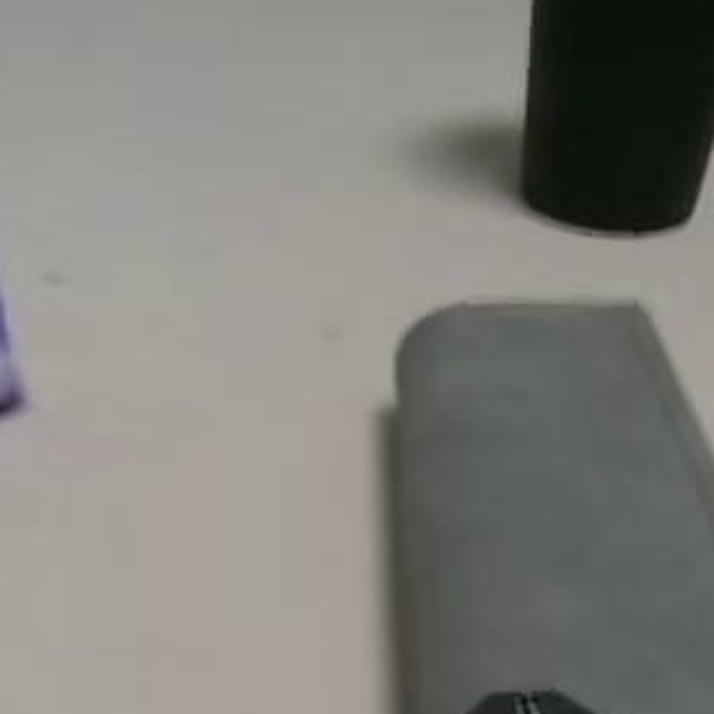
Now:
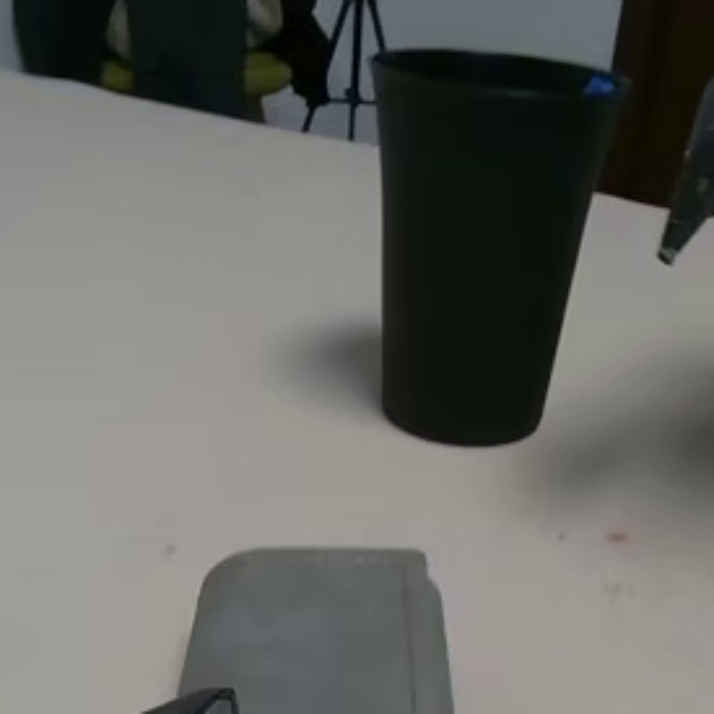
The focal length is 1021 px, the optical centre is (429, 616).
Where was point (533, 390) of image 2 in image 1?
[692, 169]
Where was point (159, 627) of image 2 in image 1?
[341, 406]
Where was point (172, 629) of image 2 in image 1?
[356, 408]
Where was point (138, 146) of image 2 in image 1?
out of view
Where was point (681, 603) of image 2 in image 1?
out of view
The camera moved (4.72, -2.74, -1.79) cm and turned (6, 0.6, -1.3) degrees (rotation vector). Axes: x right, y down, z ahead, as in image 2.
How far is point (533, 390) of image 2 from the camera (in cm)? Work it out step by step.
Same point in image 1: (692, 169)
Lens distortion: small
With the camera's turn undone = (692, 169) rotated by (-6, -0.6, 1.3) degrees = (679, 298)
Parallax in x = 679 − 533 = 146 px
Pixels from centre = 679 − 429 = 250 px
Depth = (focal length × move right − pixels from centre × move ahead) / parallax = (1021 × 4.72 − 250 × (-1.79)) / 146 = (4819.12 − (-447.5)) / 146 = 5266.62 / 146 = 36.1 cm
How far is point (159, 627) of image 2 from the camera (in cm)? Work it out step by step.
Same point in image 1: (341, 406)
Lens distortion: small
With the camera's turn undone = (341, 406) rotated by (-6, -0.6, 1.3) degrees = (335, 513)
Parallax in x = 335 − 159 = 176 px
Pixels from centre = 335 − 429 = -94 px
Depth = (focal length × move right − pixels from centre × move ahead) / parallax = (1021 × 4.72 − (-94) × (-1.79)) / 176 = (4819.12 − 168.26) / 176 = 4650.86 / 176 = 26.4 cm
